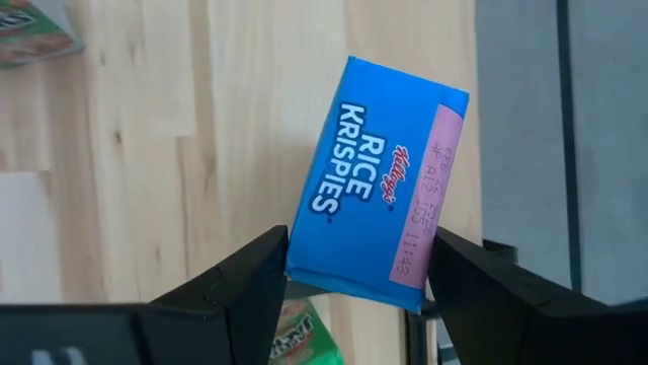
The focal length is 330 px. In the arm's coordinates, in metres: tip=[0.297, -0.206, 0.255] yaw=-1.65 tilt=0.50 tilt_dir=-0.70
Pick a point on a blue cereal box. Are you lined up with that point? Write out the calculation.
Blue cereal box: pixel (379, 175)
Spot straight below the gripper: (360, 241)
Gap right in the image: about 0.000 m
Gap up in the image: about 0.021 m
Image right, in the arm's axes = (cos(yaw), sin(yaw)) = (cos(-1.65), sin(-1.65)) = (-0.079, -0.997)
Image up, in the arm's axes = (-sin(yaw), cos(yaw)) = (0.997, -0.079)
Move = gap right * image right + gap up * image up = 0.000 * (-0.079, -0.997) + 0.021 * (0.997, -0.079) = (0.021, -0.002) m
New position = tip + move = (0.297, -0.206) + (0.021, -0.002) = (0.318, -0.208) m
Length of the move = sqrt(0.021^2 + (-0.002)^2) = 0.021 m
Lined up (within 0.02 m)? 0.021 >= 0.02, so no
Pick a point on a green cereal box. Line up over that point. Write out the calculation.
Green cereal box: pixel (38, 37)
Spot straight below the gripper: (360, 241)
Gap right in the image: about -0.191 m
Gap up in the image: about 0.145 m
Image right, in the arm's axes = (cos(yaw), sin(yaw)) = (cos(-1.65), sin(-1.65)) = (-0.079, -0.997)
Image up, in the arm's axes = (-sin(yaw), cos(yaw)) = (0.997, -0.079)
Move = gap right * image right + gap up * image up = -0.191 * (-0.079, -0.997) + 0.145 * (0.997, -0.079) = (0.160, 0.179) m
New position = tip + move = (0.297, -0.206) + (0.160, 0.179) = (0.457, -0.027) m
Length of the move = sqrt(0.160^2 + 0.179^2) = 0.240 m
Lined up already (within 0.02 m)? 0.240 >= 0.02, so no
